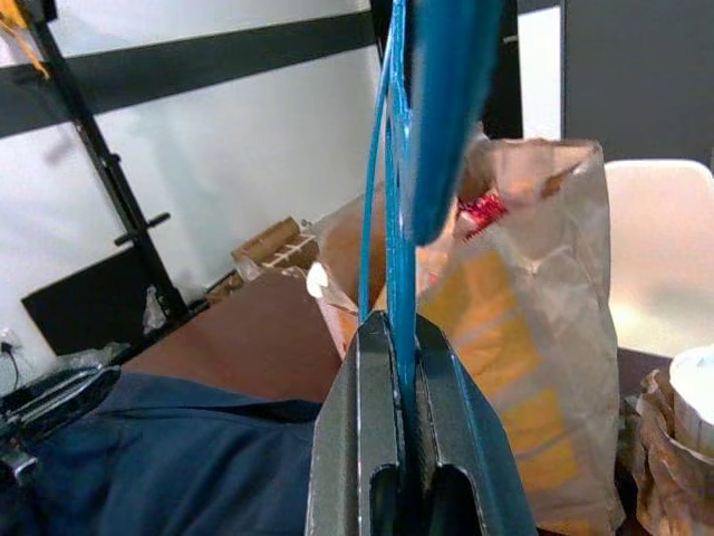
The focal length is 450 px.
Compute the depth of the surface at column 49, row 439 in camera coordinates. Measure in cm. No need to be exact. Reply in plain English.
The range from the camera to the surface at column 49, row 439 is 31 cm.
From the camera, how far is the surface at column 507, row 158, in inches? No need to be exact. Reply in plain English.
The camera sees the surface at column 507, row 158 at a depth of 12 in.
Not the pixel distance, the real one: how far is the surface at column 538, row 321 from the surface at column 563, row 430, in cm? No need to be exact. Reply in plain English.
A straight line from the surface at column 538, row 321 to the surface at column 563, row 430 would be 7 cm long.
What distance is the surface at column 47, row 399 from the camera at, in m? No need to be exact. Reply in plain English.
Looking through the camera, the surface at column 47, row 399 is about 0.31 m away.
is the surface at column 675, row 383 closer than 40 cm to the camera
Yes.
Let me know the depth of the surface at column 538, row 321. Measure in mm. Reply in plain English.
The depth of the surface at column 538, row 321 is 236 mm.
